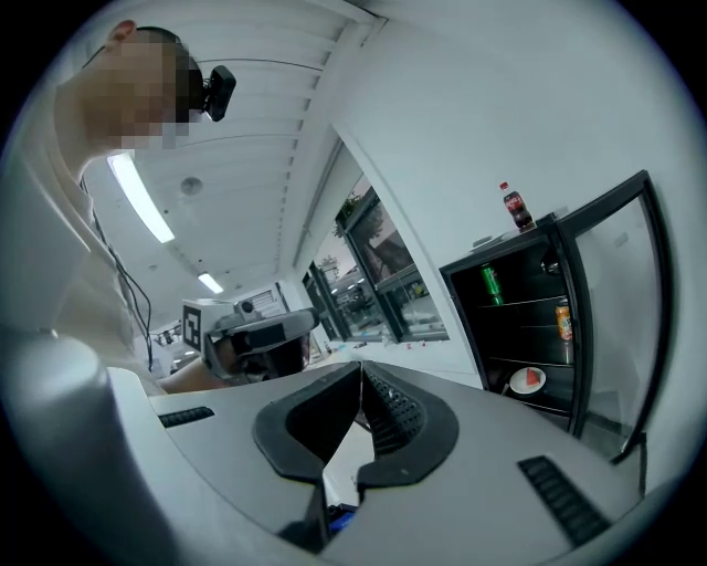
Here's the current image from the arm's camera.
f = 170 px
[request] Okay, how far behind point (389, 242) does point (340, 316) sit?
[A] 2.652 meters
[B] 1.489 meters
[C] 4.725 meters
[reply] [B] 1.489 meters
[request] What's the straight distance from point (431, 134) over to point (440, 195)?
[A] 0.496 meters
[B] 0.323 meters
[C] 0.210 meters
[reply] [B] 0.323 meters
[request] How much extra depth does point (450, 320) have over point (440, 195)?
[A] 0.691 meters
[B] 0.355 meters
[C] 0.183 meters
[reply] [C] 0.183 meters
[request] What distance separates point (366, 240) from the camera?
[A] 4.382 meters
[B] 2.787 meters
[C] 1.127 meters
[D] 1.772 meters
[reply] [D] 1.772 meters
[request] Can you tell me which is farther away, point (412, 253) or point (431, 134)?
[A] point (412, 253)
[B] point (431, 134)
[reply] [A] point (412, 253)
